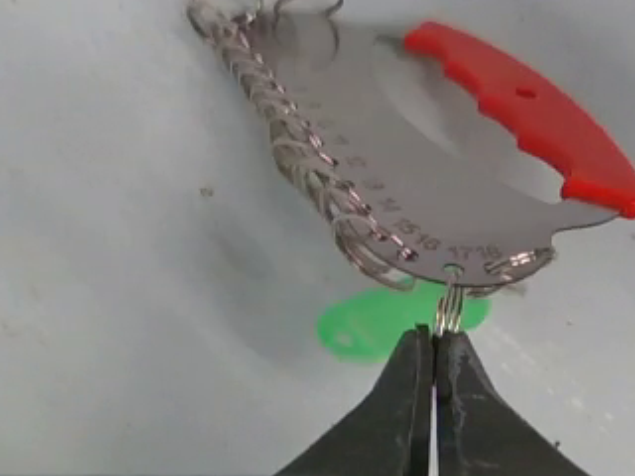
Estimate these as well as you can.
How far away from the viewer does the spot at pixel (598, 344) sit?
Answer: 24.8 cm.
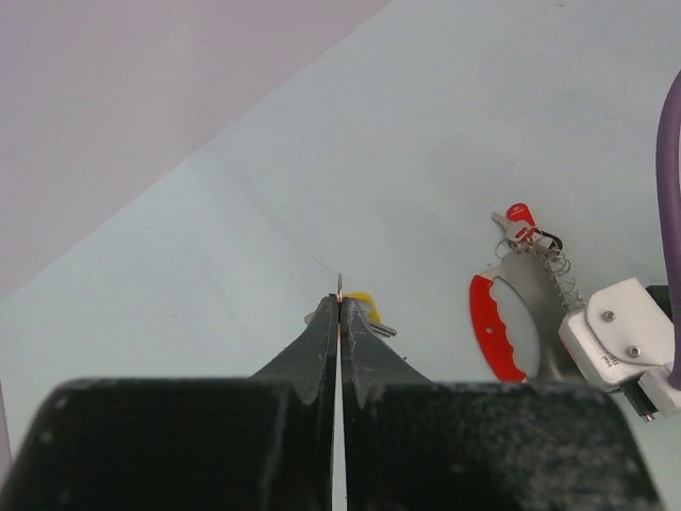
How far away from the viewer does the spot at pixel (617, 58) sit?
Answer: 50.2 cm.
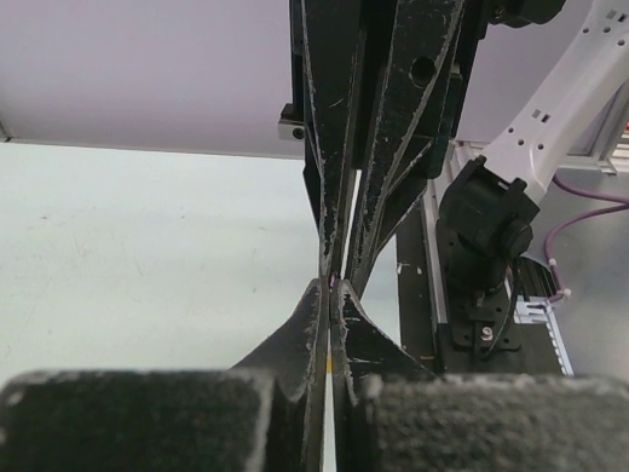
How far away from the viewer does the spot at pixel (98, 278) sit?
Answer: 55.4 cm.
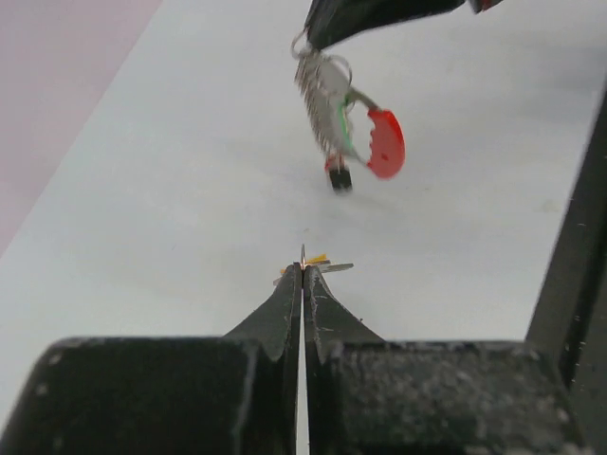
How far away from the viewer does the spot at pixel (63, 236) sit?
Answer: 54.3 cm.
